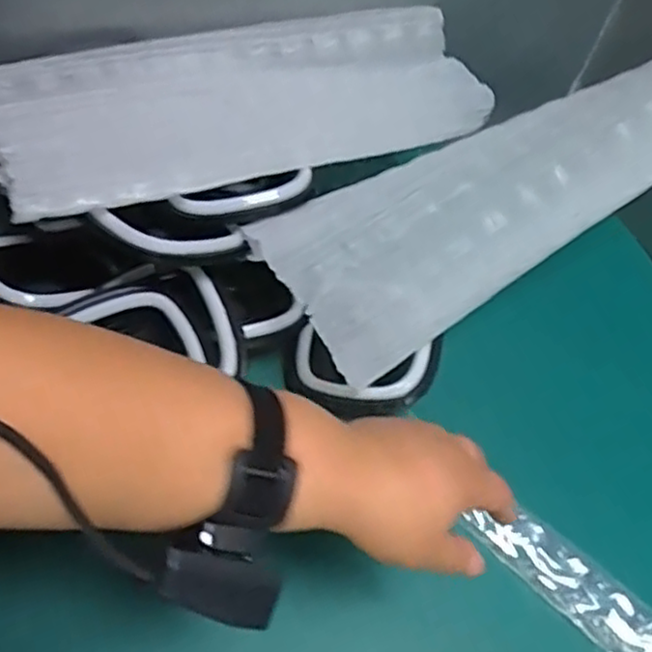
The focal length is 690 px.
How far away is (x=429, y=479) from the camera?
0.379 m

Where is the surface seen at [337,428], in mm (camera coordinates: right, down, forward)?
(5, 52, 367)

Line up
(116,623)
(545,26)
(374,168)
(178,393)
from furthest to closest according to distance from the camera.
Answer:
1. (545,26)
2. (374,168)
3. (116,623)
4. (178,393)

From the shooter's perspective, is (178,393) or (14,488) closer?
(14,488)

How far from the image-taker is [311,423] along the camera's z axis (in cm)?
35.5

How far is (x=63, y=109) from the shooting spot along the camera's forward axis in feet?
1.767

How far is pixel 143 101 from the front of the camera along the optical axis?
21.98 inches

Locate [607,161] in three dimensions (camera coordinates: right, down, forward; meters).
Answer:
(0.220, -0.130, 0.553)

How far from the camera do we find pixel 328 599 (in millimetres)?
533

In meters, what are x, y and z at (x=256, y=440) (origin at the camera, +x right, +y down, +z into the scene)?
(-0.034, 0.054, 0.331)

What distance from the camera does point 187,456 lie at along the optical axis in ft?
1.023

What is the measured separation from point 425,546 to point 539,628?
21.1 centimetres

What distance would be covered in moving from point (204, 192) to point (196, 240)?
0.045 meters

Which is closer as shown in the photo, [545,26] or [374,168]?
[374,168]

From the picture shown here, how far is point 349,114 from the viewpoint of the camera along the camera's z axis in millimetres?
606

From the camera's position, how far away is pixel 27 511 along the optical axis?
0.294 metres

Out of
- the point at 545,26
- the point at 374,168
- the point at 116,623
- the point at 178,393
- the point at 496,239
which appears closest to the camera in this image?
the point at 178,393

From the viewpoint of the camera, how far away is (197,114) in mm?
559

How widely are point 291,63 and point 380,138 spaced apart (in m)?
0.109

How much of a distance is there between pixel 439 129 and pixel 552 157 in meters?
0.113

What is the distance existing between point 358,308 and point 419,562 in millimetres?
194

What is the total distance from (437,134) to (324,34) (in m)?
0.144

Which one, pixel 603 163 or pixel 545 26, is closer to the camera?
pixel 603 163
